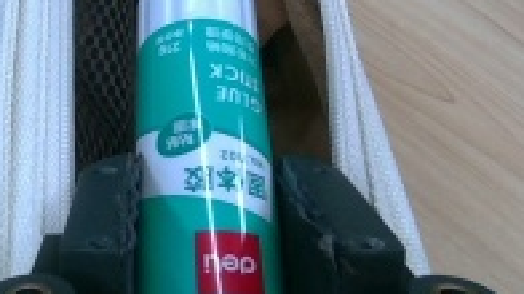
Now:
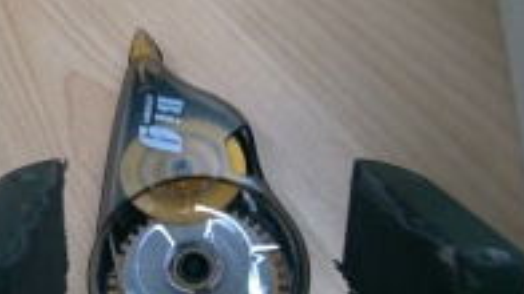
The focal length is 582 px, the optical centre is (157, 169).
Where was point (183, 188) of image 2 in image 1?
out of view
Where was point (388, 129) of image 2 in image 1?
out of view
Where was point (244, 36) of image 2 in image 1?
out of view
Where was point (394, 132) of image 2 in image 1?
out of view
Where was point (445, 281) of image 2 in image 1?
on the gripper
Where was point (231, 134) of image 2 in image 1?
out of view
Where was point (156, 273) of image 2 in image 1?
out of view
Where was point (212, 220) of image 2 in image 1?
out of view
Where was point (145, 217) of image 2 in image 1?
out of view
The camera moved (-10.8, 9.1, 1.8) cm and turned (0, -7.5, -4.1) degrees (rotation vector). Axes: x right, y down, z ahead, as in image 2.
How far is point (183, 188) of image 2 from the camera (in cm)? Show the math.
Match in image 1: out of view, so can't triangulate
Estimated depth ≈ 13.9 cm
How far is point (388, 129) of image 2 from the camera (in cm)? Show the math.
Match in image 1: out of view, so can't triangulate
Estimated depth ≈ 15.8 cm
